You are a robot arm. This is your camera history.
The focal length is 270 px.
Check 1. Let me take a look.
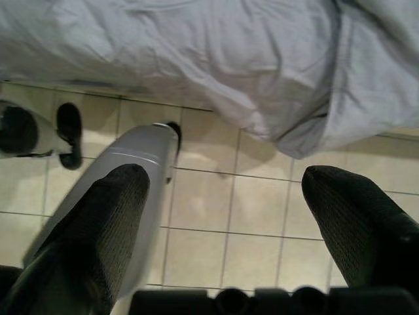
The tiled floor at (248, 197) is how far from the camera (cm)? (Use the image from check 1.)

80.8

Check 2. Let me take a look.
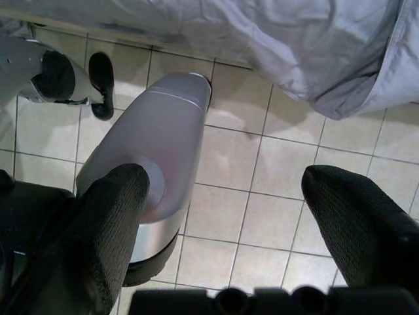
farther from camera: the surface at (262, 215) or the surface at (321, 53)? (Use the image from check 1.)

surface at (262, 215)

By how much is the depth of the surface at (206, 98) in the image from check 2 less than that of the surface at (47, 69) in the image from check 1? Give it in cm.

7.6

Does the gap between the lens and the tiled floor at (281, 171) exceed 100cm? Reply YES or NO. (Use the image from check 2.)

NO

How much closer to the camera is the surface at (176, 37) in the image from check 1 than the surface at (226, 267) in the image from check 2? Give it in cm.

53.3

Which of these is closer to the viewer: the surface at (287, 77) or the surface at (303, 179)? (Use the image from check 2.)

surface at (303, 179)

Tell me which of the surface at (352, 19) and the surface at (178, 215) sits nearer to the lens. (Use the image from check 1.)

surface at (352, 19)

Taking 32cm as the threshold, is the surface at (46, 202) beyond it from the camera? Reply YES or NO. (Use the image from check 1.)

YES

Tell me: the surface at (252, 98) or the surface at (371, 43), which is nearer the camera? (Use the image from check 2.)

surface at (371, 43)

